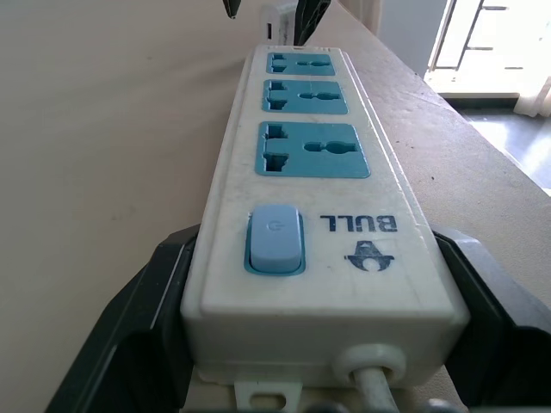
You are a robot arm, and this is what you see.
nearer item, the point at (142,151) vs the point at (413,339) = the point at (413,339)
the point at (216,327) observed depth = 6.5cm
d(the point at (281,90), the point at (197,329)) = 10.4cm
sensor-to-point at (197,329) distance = 6.6cm
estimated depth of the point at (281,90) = 13.9cm
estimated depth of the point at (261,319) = 6.4cm
